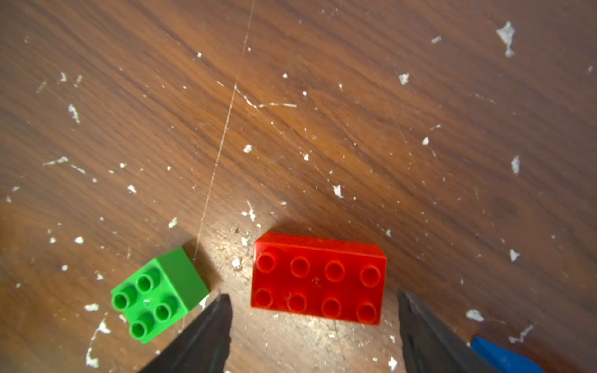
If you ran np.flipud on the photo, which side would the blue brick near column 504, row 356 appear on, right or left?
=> right
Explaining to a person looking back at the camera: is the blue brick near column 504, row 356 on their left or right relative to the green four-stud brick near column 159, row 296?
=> left
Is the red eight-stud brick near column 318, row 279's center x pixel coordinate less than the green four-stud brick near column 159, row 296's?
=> no
